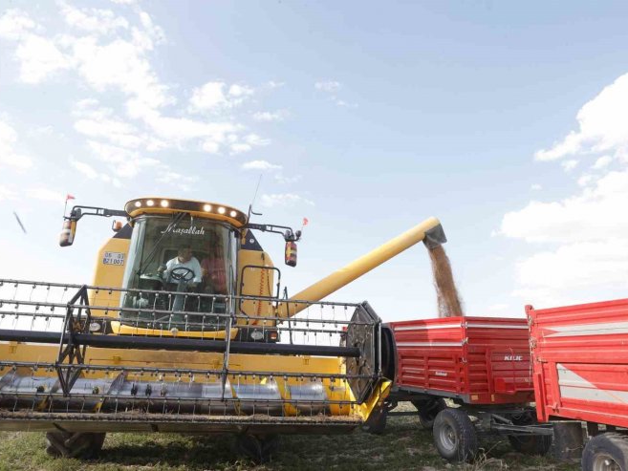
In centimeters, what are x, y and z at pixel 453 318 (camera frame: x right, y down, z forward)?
(212, 127, 697)

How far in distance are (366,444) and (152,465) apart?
11.1 ft

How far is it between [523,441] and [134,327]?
218 inches

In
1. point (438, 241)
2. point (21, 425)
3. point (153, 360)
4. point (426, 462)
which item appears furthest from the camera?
point (438, 241)

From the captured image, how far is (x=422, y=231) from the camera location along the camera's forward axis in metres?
11.4

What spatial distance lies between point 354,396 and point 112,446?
3.26 m

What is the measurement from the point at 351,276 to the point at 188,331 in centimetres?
548

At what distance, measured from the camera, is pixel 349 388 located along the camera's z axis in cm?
482

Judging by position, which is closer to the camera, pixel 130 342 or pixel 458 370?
pixel 130 342

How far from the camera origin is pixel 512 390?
6.60 metres

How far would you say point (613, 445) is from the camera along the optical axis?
14.0ft

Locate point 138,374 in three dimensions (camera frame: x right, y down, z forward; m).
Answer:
(-1.90, 1.51, 4.92)

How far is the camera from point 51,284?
4656mm

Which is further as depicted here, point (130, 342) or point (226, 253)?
point (226, 253)

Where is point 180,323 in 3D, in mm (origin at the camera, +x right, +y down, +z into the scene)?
(-1395, 918, 4745)

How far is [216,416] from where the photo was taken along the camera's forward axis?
4.14m

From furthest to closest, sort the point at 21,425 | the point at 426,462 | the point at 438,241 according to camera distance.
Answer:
the point at 438,241, the point at 426,462, the point at 21,425

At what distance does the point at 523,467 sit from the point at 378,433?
2.64 metres

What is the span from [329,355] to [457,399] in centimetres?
318

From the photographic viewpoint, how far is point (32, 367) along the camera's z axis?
13.3ft

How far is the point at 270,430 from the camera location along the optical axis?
4.21m

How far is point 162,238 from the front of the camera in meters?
6.00
